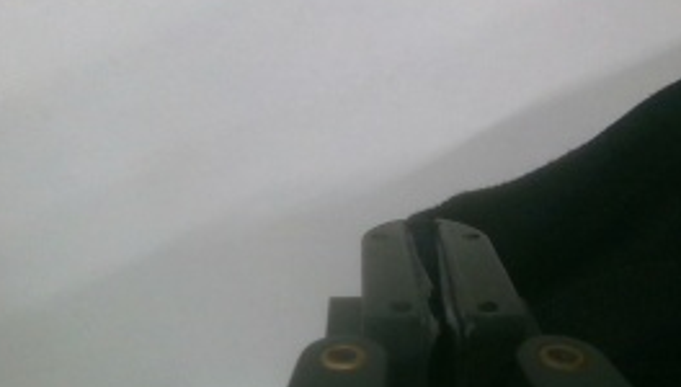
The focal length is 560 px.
Prompt: Need depth of pixel (x=442, y=6) from the camera.
A) 0.720 m
B) 0.320 m
C) 0.213 m
D) 0.480 m
Response: C)

Prompt: Of pixel (x=447, y=6) and pixel (x=279, y=334), which sits deeper in the scene?
A) pixel (x=447, y=6)
B) pixel (x=279, y=334)
Response: A)

Prompt: Guess how far pixel (x=625, y=39) is from the lens.
A) 0.217 m
B) 0.104 m
Response: A)

